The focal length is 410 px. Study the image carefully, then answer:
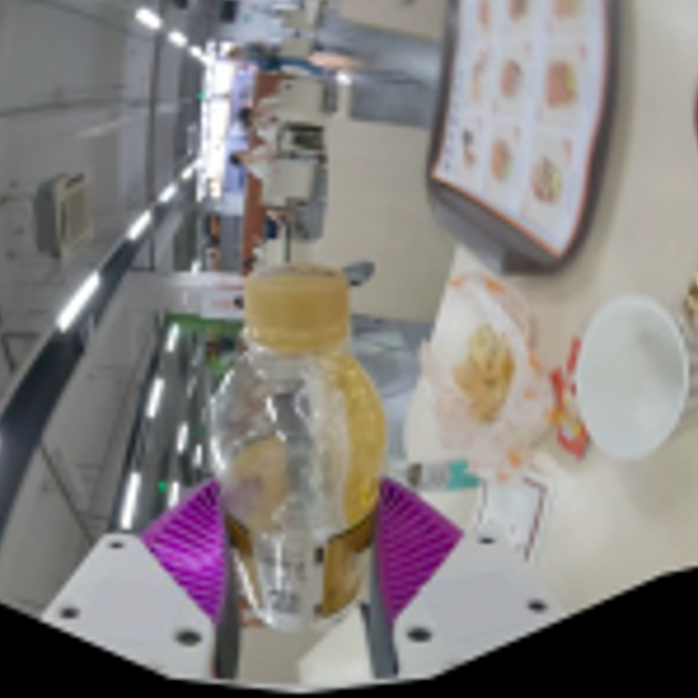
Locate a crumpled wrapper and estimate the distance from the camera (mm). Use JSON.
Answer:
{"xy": [480, 372], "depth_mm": 350}

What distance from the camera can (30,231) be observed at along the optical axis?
9.897ft

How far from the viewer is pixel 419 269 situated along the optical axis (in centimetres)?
72.1

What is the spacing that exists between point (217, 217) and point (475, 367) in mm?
7494

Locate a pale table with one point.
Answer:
(667,245)

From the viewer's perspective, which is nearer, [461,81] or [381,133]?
[461,81]

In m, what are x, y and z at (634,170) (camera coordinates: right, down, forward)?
(0.198, -0.112, 0.202)

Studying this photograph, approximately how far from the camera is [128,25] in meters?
3.783

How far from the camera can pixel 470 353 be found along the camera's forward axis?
367 mm

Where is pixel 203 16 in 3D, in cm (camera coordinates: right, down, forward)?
(-241.1, -592.1, 510.9)

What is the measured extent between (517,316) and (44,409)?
3.710 m

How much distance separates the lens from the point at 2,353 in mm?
2713

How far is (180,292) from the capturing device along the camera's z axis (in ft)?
22.148

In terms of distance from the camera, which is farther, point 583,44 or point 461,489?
point 461,489

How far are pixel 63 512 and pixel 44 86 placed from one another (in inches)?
180.55

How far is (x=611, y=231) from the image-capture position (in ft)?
0.771

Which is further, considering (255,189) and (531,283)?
(255,189)

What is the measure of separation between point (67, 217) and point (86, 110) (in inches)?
65.28

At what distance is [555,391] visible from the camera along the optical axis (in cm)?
29.6
